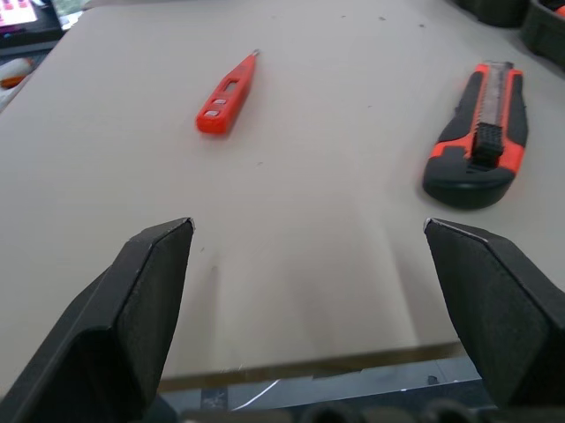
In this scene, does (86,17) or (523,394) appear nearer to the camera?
(523,394)

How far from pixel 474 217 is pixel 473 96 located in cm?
7.6

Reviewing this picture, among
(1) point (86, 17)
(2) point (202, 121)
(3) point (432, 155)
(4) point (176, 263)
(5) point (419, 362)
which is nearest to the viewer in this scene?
(4) point (176, 263)

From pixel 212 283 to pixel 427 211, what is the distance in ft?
0.31

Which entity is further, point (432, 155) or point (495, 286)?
point (432, 155)

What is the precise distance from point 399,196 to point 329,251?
44 millimetres

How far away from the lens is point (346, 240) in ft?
0.45

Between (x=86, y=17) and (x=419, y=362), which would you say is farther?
(x=86, y=17)

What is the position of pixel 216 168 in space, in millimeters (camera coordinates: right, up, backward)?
(-32, 22, -172)

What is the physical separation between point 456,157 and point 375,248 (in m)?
0.05

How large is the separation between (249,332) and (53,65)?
27.8 cm

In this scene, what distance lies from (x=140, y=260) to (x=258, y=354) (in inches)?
2.28

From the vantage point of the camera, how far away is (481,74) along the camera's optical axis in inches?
7.73

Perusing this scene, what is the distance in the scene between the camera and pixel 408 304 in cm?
11.9

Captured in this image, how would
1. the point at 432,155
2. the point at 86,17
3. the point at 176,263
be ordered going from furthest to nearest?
the point at 86,17 → the point at 432,155 → the point at 176,263

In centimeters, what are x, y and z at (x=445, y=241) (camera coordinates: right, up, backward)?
(4.4, -0.7, -9.2)

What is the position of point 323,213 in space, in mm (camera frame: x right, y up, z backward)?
(18, 0, -147)

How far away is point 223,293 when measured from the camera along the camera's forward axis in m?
0.12

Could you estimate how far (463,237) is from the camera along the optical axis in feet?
0.27

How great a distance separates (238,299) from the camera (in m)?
0.12

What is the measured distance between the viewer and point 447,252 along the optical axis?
0.09 metres

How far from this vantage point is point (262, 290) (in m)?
0.12

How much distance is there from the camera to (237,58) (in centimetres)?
25.4
